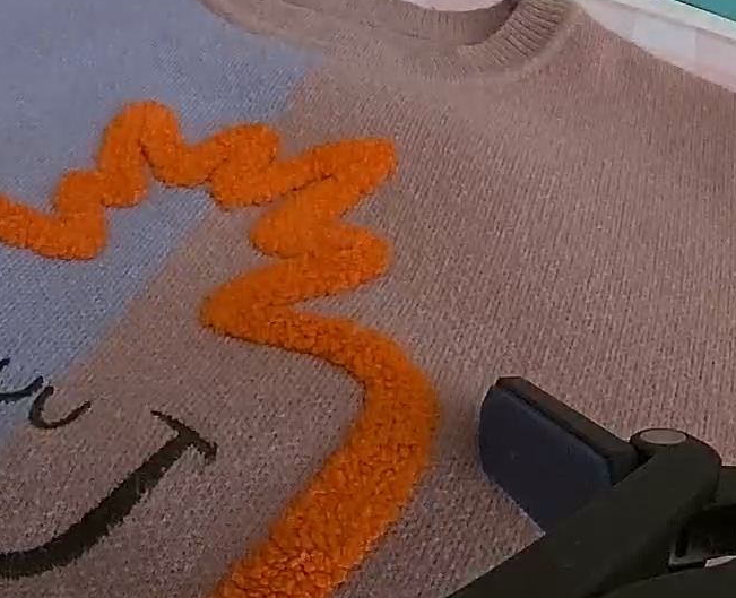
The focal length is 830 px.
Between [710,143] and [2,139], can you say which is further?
[710,143]

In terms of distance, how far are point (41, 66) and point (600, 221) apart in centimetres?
16.2

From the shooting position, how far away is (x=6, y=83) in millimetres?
220

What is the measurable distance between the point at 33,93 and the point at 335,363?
123 millimetres

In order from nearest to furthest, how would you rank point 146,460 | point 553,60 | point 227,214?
point 146,460
point 227,214
point 553,60

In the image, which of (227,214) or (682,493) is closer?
(682,493)

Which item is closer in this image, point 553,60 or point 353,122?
point 353,122

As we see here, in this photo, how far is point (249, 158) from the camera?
0.207m

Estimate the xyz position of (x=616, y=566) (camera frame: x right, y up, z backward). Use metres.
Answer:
(0.023, -0.025, -0.072)

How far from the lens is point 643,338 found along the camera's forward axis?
17.9cm

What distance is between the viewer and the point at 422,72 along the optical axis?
24.5cm

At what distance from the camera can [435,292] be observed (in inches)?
7.14

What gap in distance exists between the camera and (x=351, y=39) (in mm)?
254

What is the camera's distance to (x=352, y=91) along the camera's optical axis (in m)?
0.232

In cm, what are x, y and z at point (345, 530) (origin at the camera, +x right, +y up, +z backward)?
(-0.3, -3.9, -13.9)

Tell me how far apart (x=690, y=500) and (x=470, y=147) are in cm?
14.9

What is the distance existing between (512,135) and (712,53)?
133 millimetres

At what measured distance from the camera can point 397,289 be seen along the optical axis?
0.181 meters

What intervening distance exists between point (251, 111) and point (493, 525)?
0.130 meters

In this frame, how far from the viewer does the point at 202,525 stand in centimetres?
13.6

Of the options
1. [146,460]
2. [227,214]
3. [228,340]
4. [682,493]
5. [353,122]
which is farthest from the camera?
[353,122]

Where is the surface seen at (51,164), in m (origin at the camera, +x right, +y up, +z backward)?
(-0.078, 0.033, -0.198)

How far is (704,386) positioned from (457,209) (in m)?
0.072
